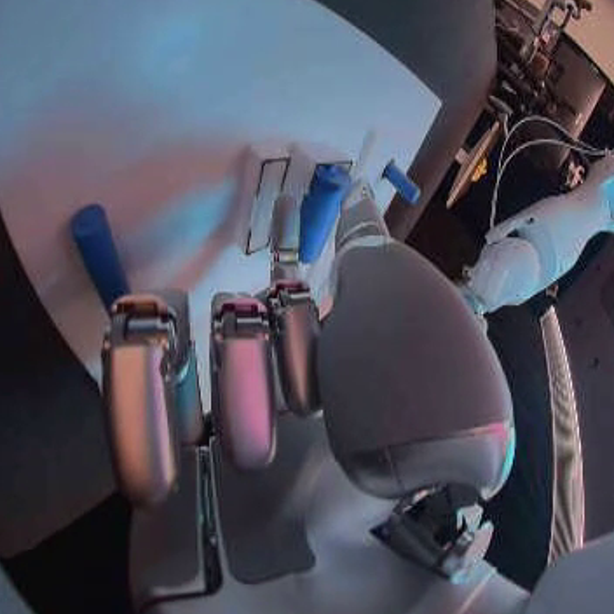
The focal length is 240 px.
Q: Quick one: depth of the spot at (316, 60)? Measure in millimetres. Leave out the unit.
A: 92
Q: Not the pixel distance, the real one: how far is the spot at (316, 60) from the spot at (210, 109)? Measure in millimetres. Leave out the unit.
A: 59
Q: what depth is the spot at (307, 124) at
Measure in millimetres. Leave out the unit.
A: 120
